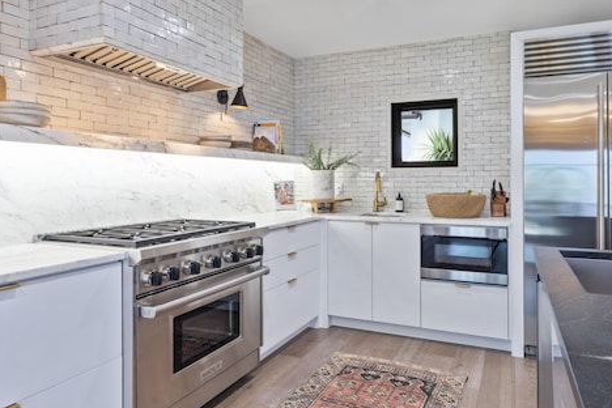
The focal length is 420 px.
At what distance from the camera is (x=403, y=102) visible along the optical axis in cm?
395

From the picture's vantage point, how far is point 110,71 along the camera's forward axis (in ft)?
8.11

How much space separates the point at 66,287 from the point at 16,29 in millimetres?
1330

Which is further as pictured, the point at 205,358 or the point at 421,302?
the point at 421,302

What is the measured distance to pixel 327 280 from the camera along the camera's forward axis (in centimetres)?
357

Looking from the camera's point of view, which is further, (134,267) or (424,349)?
(424,349)

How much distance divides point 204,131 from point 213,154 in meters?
0.48

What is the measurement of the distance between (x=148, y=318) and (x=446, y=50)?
3.26m

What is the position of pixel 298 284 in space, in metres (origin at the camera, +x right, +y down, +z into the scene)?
(-0.04, 0.61, 3.25)

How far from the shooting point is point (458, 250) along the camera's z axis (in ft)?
10.1

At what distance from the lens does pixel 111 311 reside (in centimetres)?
185

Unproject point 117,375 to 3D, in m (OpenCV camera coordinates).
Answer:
(-0.79, 0.72, 1.88)

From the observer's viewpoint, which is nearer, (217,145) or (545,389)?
(545,389)

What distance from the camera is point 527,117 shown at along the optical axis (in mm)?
2883

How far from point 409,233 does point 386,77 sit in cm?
165

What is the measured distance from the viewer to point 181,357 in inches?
84.8

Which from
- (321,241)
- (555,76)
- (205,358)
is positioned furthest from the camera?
(321,241)

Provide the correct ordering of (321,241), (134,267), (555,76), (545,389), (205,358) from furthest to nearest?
(321,241)
(555,76)
(205,358)
(134,267)
(545,389)

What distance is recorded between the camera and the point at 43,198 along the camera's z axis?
2.25 metres

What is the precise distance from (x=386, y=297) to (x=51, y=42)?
2691 millimetres

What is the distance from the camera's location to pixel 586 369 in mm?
610

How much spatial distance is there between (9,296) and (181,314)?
75 centimetres

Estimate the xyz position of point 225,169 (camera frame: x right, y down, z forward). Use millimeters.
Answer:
(-630, -279, 3445)
